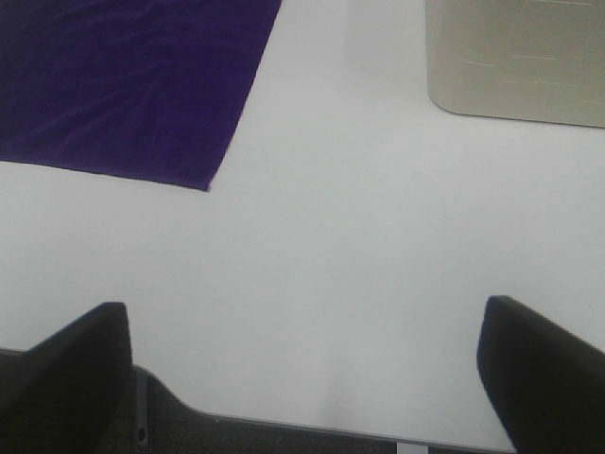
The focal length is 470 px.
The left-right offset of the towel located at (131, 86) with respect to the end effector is 164 mm left.
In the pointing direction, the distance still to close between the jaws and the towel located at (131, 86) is 395 mm.
